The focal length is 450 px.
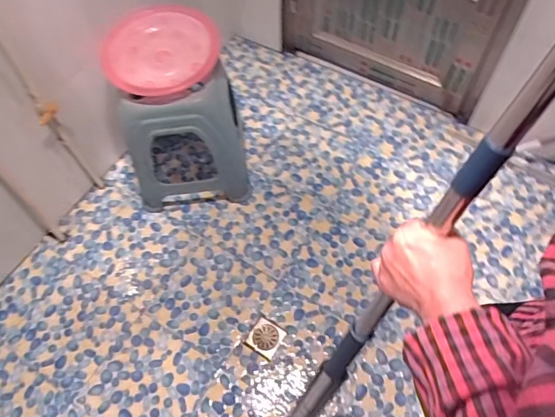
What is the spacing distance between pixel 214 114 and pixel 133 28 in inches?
12.92

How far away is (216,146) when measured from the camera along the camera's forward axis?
1.378 meters

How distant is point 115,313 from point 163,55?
0.767 metres

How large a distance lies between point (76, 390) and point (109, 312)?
0.751 ft

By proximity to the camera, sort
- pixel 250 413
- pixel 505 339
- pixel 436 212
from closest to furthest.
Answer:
1. pixel 505 339
2. pixel 436 212
3. pixel 250 413

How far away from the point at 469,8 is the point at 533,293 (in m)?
0.857

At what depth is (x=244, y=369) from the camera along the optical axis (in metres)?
1.271

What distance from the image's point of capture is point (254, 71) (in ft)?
5.985

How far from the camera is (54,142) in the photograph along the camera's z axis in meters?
1.364

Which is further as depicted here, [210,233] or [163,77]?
[210,233]

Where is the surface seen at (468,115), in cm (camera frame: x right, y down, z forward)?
(66.8, -32.5, 161.7)

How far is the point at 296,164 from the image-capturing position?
1.591m

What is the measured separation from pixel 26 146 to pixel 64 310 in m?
0.500

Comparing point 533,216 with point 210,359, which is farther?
point 533,216

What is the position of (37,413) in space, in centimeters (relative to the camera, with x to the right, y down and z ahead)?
(-65.4, 56.0, 121.6)

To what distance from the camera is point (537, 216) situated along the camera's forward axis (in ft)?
4.811

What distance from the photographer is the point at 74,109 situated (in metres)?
1.369

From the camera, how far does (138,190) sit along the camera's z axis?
5.185ft

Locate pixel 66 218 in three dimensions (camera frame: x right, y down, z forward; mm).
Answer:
(-712, 34, 1506)

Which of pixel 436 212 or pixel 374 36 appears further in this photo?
pixel 374 36

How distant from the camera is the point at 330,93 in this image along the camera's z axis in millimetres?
1746

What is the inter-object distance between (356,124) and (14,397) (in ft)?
4.547

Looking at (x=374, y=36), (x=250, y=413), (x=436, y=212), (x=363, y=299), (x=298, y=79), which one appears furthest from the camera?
(x=298, y=79)
